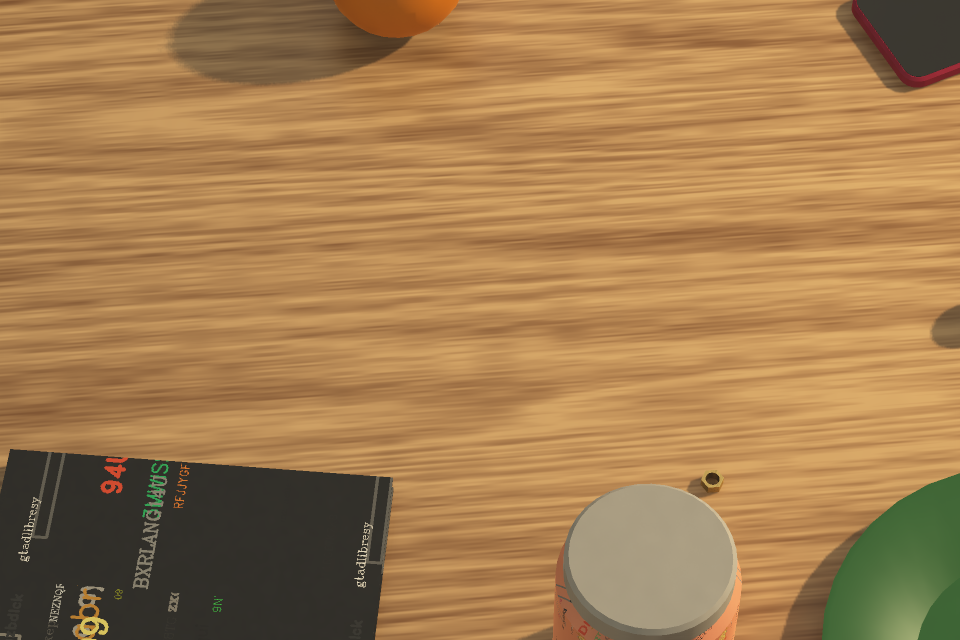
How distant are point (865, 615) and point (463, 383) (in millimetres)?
231

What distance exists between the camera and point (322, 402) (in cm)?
130.6

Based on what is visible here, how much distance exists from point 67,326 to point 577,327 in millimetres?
256

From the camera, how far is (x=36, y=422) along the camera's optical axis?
4.264 ft

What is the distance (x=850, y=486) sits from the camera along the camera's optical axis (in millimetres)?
1277

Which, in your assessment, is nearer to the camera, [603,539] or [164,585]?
[603,539]

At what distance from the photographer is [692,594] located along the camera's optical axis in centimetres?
111.5

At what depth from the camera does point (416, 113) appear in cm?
140.9

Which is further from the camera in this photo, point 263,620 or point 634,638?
point 263,620

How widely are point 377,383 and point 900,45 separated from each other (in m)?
0.348

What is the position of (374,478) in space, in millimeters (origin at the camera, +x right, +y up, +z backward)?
(-51, -76, -1269)

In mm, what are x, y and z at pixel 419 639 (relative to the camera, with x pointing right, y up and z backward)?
(-28, -148, -1231)

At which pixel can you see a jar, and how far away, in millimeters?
(647, 570), 1122 millimeters

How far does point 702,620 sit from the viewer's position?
1110 mm

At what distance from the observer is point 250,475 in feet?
4.167

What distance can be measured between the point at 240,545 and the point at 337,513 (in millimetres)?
48

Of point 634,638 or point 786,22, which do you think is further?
point 786,22

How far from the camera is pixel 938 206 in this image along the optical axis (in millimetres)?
1373
